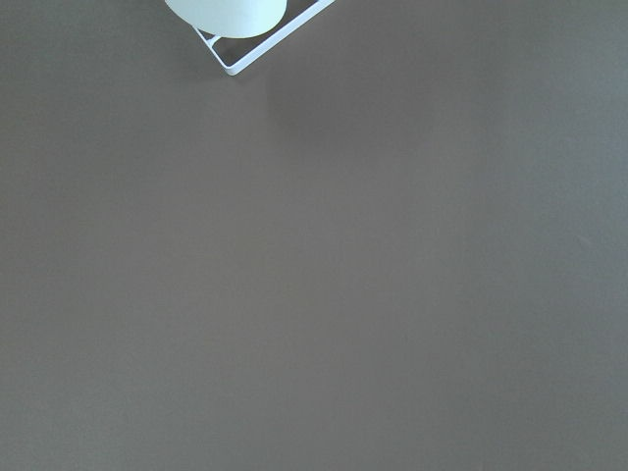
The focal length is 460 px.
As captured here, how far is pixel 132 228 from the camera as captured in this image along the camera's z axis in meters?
0.31

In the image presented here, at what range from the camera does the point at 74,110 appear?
12.34 inches

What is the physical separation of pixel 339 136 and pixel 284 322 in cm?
13.2

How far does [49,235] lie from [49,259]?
0.053 ft

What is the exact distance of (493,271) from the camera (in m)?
0.31

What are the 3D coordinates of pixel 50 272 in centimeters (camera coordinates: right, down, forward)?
(-18.2, 2.4, 31.4)

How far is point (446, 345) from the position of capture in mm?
312

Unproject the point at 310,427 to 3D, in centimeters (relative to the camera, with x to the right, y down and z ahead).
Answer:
(-0.3, 12.9, 31.2)

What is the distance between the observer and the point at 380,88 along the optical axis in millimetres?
310

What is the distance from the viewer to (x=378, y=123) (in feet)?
1.02

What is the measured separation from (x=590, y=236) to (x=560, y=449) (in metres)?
0.15

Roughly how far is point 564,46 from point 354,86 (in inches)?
5.72

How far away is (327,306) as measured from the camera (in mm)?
312

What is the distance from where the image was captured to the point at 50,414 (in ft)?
1.03

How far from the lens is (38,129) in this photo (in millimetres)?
314

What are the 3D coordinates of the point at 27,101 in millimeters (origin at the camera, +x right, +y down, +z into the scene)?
(-198, -95, 314)

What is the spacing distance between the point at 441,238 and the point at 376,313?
0.07 meters

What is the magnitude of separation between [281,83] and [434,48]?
0.349 ft
